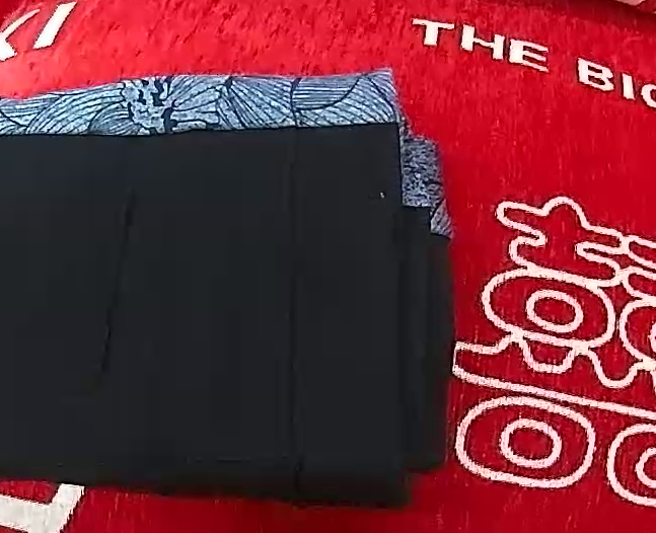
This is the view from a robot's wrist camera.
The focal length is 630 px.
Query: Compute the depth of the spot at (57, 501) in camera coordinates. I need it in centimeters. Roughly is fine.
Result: 31 centimeters
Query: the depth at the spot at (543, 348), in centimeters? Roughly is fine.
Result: 35 centimeters
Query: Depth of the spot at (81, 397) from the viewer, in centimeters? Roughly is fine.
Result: 25 centimeters
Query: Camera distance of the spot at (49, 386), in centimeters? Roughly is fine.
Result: 25 centimeters
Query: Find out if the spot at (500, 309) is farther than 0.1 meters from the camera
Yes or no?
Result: yes
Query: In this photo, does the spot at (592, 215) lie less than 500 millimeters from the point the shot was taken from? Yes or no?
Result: yes
